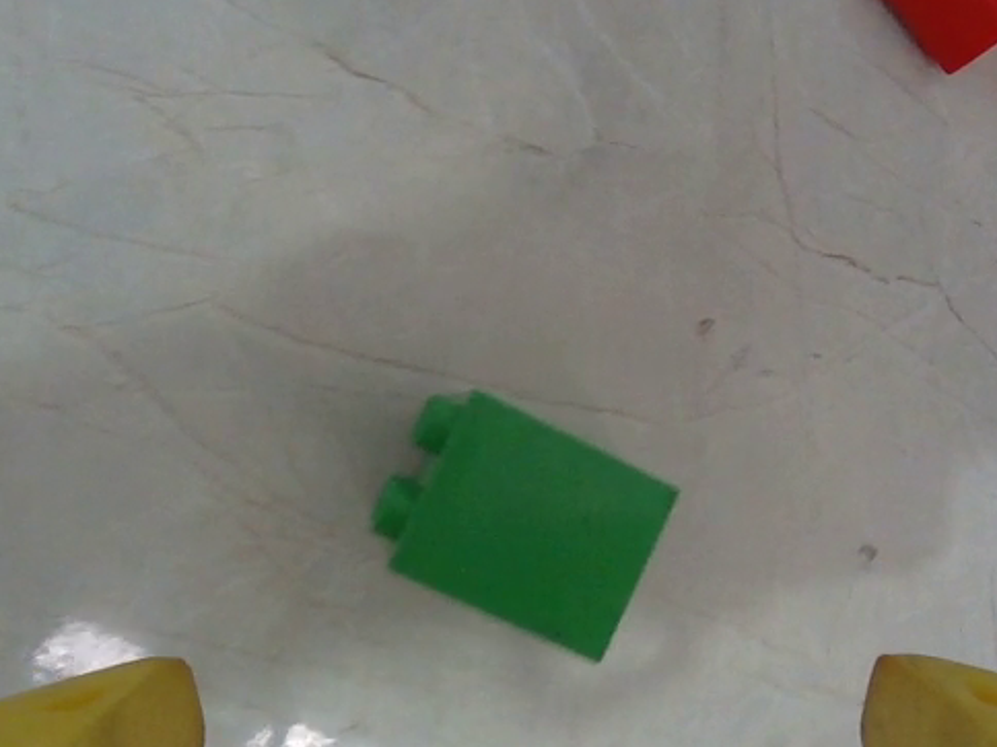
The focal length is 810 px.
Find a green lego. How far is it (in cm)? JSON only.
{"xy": [528, 525], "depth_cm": 13.0}
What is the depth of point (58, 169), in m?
0.147
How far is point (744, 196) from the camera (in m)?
0.169
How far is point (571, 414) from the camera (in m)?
0.162
